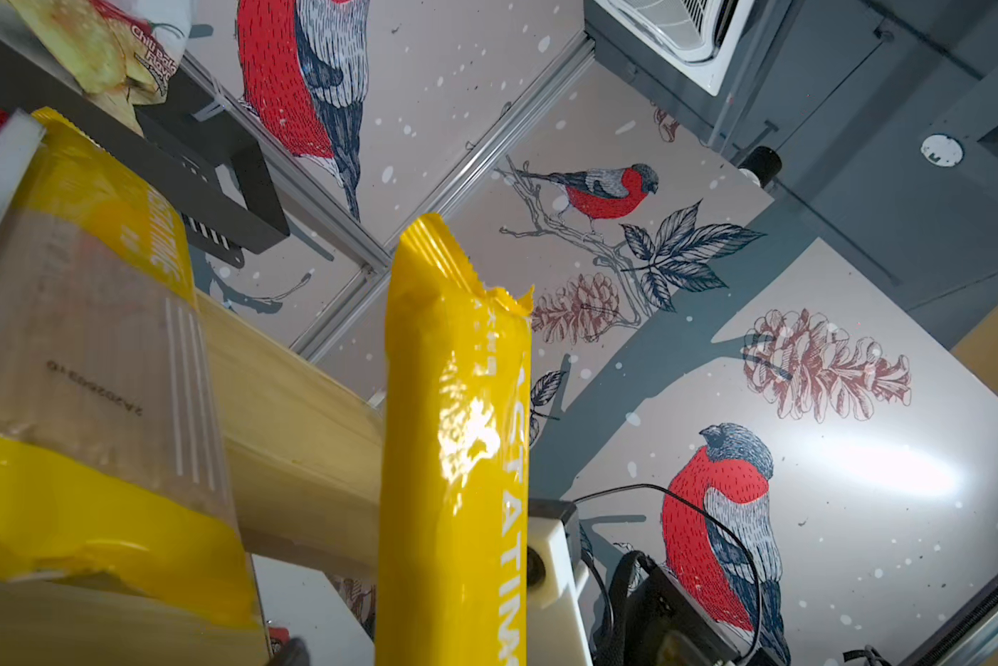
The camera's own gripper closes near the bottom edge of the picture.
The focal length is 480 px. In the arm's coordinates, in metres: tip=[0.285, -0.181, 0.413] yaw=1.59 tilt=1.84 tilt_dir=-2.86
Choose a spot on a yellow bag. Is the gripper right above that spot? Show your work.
Yellow bag: pixel (45, 451)
Spot straight below the gripper: below the image
Gap right in the image ≈ -0.096 m
Gap up in the image ≈ 0.021 m
Image right, in the arm's axes = (cos(yaw), sin(yaw)) = (cos(1.59), sin(1.59)) = (-0.019, 1.000)
Image up, in the arm's axes = (-sin(yaw), cos(yaw)) = (-1.000, -0.019)
Move = gap right × image right + gap up × image up = -0.096 × (-0.019, 1.000) + 0.021 × (-1.000, -0.019) = (-0.019, -0.096) m
Target = tip + move = (0.285, -0.181) + (-0.019, -0.096) = (0.266, -0.277) m
Distance to move = √((-0.019)² + (-0.096)²) = 0.098 m
Lined up (within 0.02 m)? 0.098 ≥ 0.02, so no
